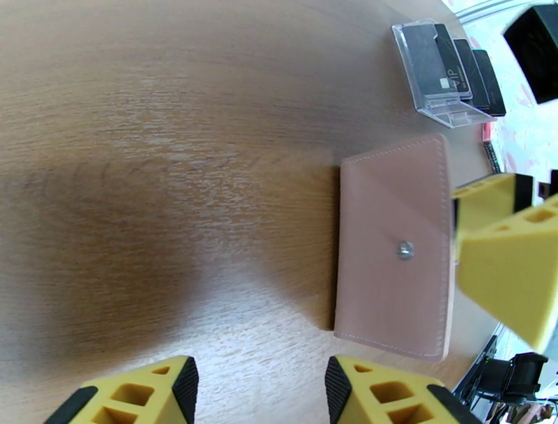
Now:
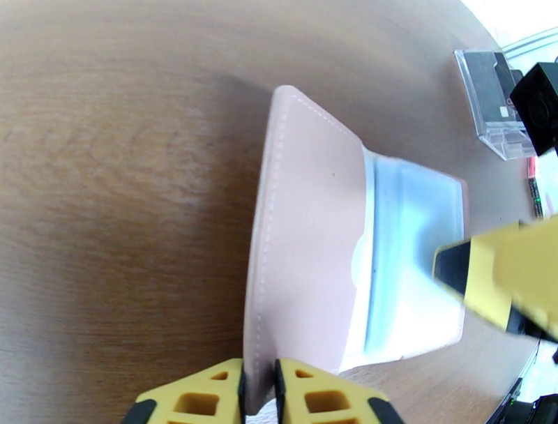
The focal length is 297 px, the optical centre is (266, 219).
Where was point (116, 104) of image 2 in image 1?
[59, 145]
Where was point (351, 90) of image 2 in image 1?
[267, 90]
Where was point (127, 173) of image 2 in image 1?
[75, 202]
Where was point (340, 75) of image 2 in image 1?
[255, 78]
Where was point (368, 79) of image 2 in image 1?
[285, 75]
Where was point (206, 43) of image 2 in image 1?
[128, 74]
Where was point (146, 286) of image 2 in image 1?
[103, 289]
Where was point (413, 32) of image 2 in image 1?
[343, 15]
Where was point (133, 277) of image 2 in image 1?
[92, 284]
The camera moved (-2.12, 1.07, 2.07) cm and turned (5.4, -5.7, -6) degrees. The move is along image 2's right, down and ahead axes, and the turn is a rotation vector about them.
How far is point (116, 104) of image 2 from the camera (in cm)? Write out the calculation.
Same point in image 1: (59, 145)
Lens distortion: too large to triangulate
Depth ≈ 8.9 cm
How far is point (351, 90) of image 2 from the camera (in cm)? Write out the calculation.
Same point in image 1: (267, 90)
Lens distortion: too large to triangulate
Depth ≈ 13.5 cm
